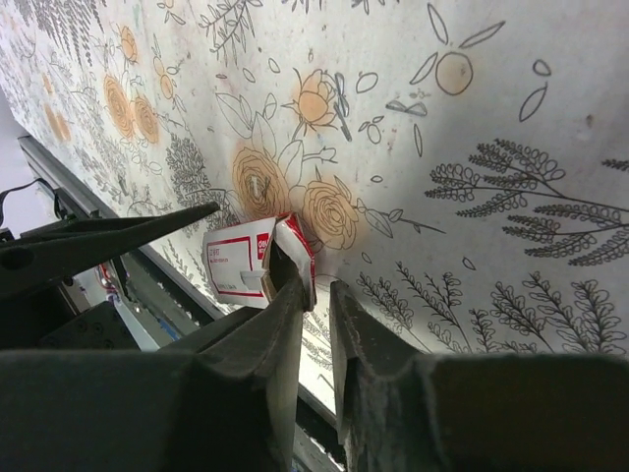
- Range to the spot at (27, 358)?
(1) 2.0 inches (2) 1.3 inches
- (2)
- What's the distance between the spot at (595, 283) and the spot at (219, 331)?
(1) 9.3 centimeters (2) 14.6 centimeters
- (2)
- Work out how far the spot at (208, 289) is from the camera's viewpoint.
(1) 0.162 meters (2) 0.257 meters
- (2)
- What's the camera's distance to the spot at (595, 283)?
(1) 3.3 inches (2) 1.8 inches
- (1)
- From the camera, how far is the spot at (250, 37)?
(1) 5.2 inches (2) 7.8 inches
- (1)
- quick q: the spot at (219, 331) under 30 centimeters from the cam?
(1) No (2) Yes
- (2)
